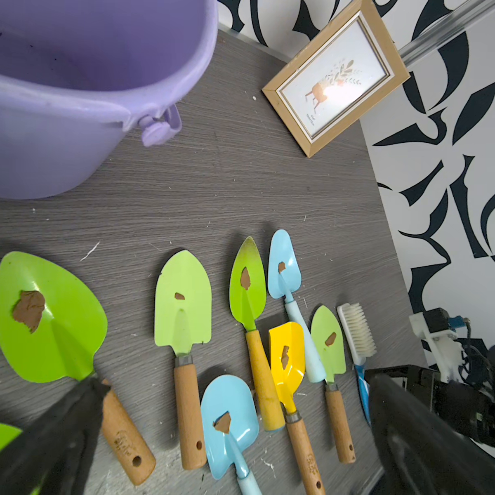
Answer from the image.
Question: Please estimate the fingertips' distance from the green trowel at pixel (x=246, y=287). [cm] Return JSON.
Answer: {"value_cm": 26.5}

